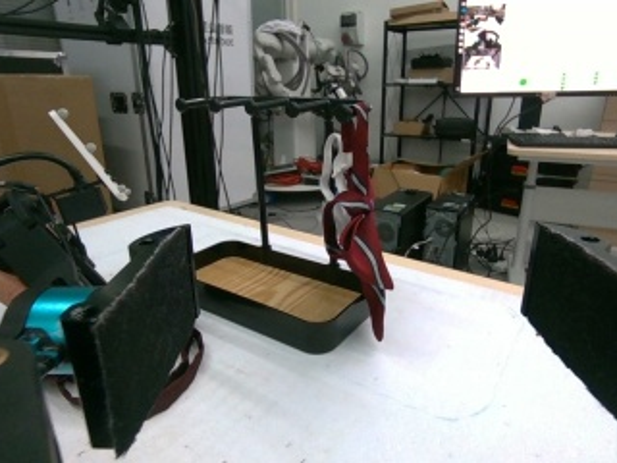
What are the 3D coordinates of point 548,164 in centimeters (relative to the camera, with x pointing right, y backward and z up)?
(139.8, -240.3, 38.8)

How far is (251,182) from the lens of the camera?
273.0 cm

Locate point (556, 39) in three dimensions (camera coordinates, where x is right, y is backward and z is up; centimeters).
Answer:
(86.0, -142.7, 66.7)

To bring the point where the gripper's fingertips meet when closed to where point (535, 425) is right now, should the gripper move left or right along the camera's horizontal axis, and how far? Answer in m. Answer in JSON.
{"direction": "right", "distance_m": 0.132}

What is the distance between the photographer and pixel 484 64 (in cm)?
153.9

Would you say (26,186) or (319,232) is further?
(319,232)

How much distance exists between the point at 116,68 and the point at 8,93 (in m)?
0.60

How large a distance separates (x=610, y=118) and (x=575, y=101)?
72.3cm

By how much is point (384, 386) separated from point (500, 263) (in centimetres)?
188.3

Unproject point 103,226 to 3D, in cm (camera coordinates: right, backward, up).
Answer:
(-31.1, -64.0, 0.7)

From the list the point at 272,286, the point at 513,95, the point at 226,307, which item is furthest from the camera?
the point at 513,95

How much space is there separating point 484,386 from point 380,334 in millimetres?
81

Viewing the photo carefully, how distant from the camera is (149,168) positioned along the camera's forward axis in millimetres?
2161

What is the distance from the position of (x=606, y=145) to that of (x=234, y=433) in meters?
1.47

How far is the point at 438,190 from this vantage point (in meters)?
2.46

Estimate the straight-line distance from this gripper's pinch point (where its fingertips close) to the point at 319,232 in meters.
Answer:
2.40

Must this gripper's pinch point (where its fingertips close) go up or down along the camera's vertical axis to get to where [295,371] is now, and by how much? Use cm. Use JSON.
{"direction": "down", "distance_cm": 9.8}

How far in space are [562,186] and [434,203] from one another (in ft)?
3.48

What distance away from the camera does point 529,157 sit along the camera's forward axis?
1.28 metres

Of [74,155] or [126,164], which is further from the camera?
[126,164]

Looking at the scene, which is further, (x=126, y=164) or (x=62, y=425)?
(x=126, y=164)

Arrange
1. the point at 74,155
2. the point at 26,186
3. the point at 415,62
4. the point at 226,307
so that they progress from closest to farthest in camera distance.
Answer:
the point at 26,186 < the point at 226,307 < the point at 74,155 < the point at 415,62

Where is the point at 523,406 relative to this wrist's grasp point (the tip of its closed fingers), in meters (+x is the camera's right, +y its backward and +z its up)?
(0.132, -0.163, -0.110)

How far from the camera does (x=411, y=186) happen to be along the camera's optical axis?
259.5cm

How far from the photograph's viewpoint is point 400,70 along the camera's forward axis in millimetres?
3242

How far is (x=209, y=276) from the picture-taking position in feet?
1.47

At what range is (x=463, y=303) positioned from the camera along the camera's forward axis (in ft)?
1.32
